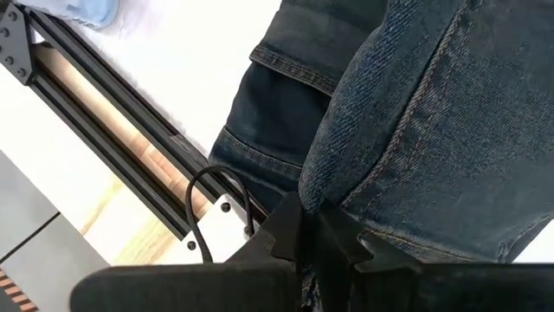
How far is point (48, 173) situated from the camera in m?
0.315

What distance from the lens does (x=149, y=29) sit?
0.274 m

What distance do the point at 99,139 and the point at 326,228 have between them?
0.954ft

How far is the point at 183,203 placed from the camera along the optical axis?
0.276 m

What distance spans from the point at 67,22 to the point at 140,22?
0.291 ft

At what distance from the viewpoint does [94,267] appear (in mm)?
317

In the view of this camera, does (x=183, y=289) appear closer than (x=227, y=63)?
Yes

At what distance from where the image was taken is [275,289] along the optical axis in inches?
1.41

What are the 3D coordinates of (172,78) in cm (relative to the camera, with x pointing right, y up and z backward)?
(-10.4, 8.0, -27.3)

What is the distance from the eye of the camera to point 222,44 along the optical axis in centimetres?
26.0

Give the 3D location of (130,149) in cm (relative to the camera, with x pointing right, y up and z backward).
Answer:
(-15.3, 1.1, -28.6)

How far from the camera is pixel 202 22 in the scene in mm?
261

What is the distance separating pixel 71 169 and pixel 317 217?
1.077 ft

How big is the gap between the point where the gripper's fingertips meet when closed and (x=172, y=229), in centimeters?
20.6

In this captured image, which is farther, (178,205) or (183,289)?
(178,205)

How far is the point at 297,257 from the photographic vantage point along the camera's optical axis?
0.065 meters

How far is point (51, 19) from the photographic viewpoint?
0.935 ft

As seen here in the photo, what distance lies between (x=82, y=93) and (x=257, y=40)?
19.4cm

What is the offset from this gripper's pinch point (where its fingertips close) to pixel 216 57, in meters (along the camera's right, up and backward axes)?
(-0.069, 0.115, -0.153)

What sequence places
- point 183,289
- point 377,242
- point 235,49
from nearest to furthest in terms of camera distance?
1. point 183,289
2. point 377,242
3. point 235,49

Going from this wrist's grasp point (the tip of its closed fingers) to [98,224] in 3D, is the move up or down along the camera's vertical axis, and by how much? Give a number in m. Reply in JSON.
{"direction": "down", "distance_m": 0.051}

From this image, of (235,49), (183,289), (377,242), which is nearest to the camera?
(183,289)

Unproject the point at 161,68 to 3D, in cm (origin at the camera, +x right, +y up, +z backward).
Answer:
(-11.6, 9.1, -27.4)

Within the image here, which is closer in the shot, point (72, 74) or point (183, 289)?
point (183, 289)

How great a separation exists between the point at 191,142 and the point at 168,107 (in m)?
0.042

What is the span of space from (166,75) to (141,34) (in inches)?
1.95

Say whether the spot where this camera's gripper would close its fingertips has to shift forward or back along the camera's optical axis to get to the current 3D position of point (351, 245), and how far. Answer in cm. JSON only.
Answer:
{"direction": "back", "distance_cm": 4.4}
